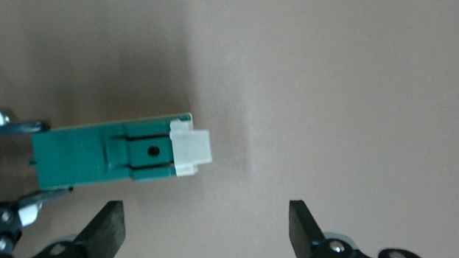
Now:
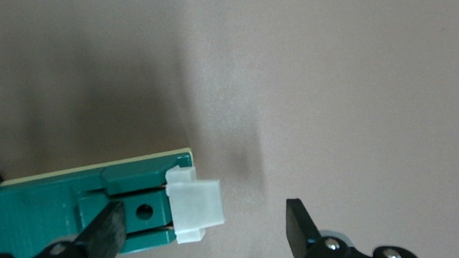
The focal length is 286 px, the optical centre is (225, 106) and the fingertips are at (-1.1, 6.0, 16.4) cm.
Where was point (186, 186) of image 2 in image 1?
[184, 133]
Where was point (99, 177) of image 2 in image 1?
[121, 126]
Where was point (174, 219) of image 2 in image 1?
[175, 157]
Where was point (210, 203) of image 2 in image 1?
[201, 146]
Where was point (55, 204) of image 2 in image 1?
[89, 144]
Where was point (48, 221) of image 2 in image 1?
[84, 156]
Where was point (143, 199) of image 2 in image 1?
[153, 142]
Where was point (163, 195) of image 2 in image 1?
[168, 140]
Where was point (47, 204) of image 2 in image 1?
[83, 144]
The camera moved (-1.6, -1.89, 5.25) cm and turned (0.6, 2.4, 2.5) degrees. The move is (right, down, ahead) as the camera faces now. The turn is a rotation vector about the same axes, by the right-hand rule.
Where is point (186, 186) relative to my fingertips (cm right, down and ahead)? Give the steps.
Same point in image 1: (184, 133)
Lens distortion: small
With the camera's turn undone = (184, 133) rotated by (-0.6, -2.4, -2.5) degrees = (173, 138)
Shift in y = 138 - 186 = -48 px
Pixels from centre = 138 - 106 = 32 px
Depth = (focal length * move down - pixels from centre * move ahead) / shift = (286 * (-1.89) - 32 * 5.25) / (-48) = (-540.54 - 168) / (-48) = -708.54 / (-48) = 14.8 cm
Right of the camera = (x - centre x) * depth / focal length = (186 - 225) * 14.8 / 286 = -2.0 cm
Down from the camera = (y - centre y) * depth / focal length = (186 - 106) * 14.8 / 286 = 4.1 cm
Offset = (right, down, depth) - fingertips = (-2.0, 4.1, 14.8) - (-1.1, 6.0, 16.4) = (-0.9, -1.9, -1.6) cm
Would closing now pinch that exact spot? no
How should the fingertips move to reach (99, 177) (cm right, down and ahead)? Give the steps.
Same point in image 1: (121, 126)
Lens distortion: small
With the camera's turn undone = (121, 126) rotated by (-0.6, -2.4, -2.5) degrees = (108, 134)
Shift in y = 134 - 177 = -43 px
Pixels from centre = 134 - 106 = 28 px
Depth = (focal length * move down - pixels from centre * move ahead) / shift = (286 * (-1.89) - 28 * 5.25) / (-43) = (-540.54 - 147) / (-43) = -687.54 / (-43) = 16.0 cm
Right of the camera ≈ -7.2 cm
Down from the camera ≈ 4.0 cm
Offset = (right, down, depth) - fingertips = (-7.2, 4.0, 16.0) - (-1.1, 6.0, 16.4) = (-6.1, -2.0, -0.4) cm
Would closing now pinch that exact spot? no
